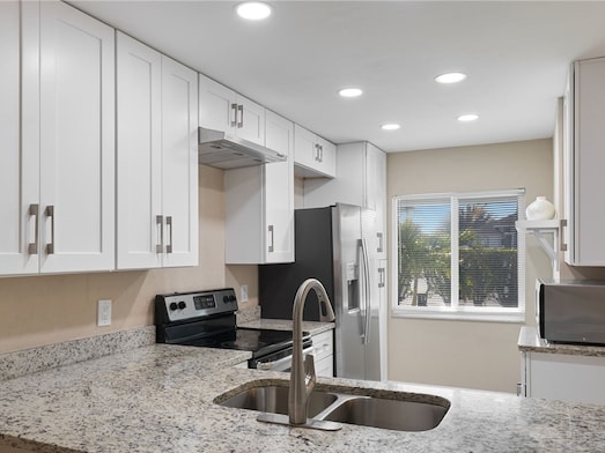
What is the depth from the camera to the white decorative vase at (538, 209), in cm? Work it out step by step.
Edge pixels: (525, 208), (555, 208)
Physical size across the view ≈ 19.3 cm
Apparent size = 555 - 525 = 30 px
Focal length ≈ 500 px
Distance = focal length * physical size / apparent size = 500 * 19.3 / 30 = 321.7 cm
